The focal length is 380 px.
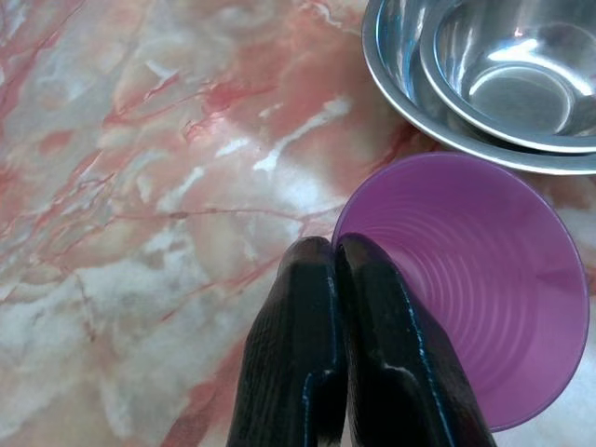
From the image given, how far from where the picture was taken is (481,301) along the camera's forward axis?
139mm

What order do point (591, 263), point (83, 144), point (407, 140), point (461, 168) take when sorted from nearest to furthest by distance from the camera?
point (461, 168) → point (591, 263) → point (407, 140) → point (83, 144)

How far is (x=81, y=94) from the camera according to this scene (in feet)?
0.955

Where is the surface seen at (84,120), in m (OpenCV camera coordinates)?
(-0.159, -0.078, 0.278)

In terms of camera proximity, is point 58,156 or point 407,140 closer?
point 407,140

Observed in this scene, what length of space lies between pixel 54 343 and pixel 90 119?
16.0 cm

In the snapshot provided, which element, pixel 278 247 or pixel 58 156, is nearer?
pixel 278 247

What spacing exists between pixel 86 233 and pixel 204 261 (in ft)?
0.279

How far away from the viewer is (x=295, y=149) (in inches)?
9.06

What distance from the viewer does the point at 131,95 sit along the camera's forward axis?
0.278 metres

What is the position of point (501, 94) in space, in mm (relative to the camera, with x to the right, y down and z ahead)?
(118, -76, 215)

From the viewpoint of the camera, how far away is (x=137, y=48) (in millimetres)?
300

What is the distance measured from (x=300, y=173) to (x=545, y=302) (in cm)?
14.0

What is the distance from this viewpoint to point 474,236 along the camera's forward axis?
0.445ft

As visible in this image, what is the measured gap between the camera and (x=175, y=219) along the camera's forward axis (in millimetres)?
227

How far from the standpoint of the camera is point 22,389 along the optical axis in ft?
0.667

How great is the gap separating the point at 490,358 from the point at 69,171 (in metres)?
0.273

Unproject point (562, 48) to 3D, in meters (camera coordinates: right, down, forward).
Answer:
(0.147, -0.099, 0.207)

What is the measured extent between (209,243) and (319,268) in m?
0.151

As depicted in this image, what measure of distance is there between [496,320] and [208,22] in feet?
0.952

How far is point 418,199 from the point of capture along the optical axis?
0.435 ft

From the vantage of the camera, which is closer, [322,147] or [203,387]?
[203,387]

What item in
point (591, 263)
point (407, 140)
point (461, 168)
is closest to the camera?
point (461, 168)
